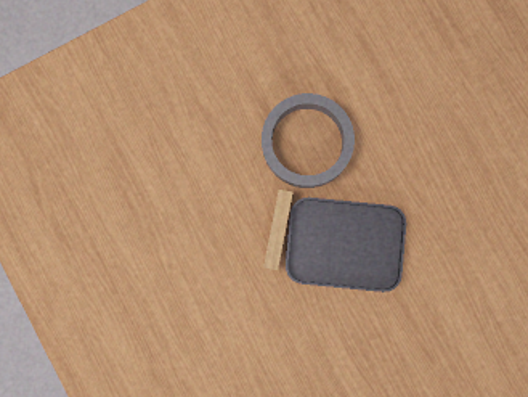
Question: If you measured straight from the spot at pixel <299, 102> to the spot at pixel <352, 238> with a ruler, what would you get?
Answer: 15.5 centimeters

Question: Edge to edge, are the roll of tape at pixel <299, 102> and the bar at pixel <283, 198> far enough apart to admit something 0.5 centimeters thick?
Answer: yes

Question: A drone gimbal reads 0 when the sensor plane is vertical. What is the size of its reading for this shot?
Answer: 85°

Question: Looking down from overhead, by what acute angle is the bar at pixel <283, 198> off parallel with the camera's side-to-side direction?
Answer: 79°

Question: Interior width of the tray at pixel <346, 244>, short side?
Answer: 8.6 centimeters

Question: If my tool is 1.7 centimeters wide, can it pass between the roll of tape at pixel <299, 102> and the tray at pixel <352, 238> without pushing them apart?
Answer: no

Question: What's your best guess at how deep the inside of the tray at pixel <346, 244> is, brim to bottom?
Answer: 1.0 centimeters

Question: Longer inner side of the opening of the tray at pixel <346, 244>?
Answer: 11.8 centimeters

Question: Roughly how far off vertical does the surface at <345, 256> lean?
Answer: 90°

